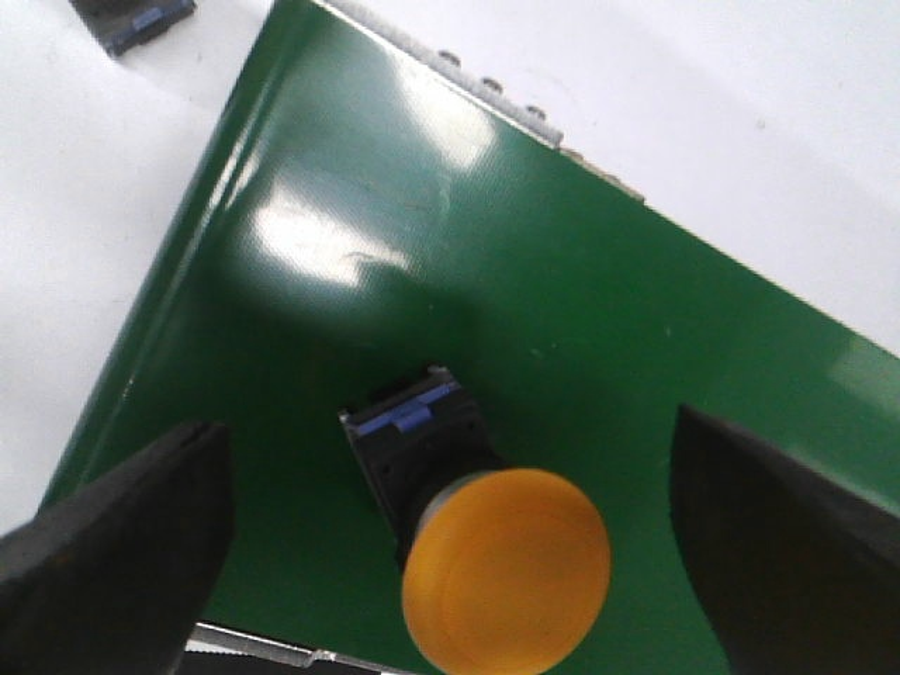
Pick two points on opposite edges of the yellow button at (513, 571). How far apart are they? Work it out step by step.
Real span ≈ 3.8 cm
Endpoints: (405, 571), (609, 571)
Span in the image = 609 − 405 = 204 px
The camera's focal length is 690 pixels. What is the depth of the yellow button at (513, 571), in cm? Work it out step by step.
Distance from the camera = focal length × real span / span in the image = 690 × 3.8 / 204 = 12.9 cm
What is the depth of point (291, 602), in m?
0.186
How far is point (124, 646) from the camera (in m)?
0.077
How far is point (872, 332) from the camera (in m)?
0.321
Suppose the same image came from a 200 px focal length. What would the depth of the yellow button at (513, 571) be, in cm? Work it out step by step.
Distance from the camera = focal length × real span / span in the image = 200 × 3.8 / 204 = 3.7 cm
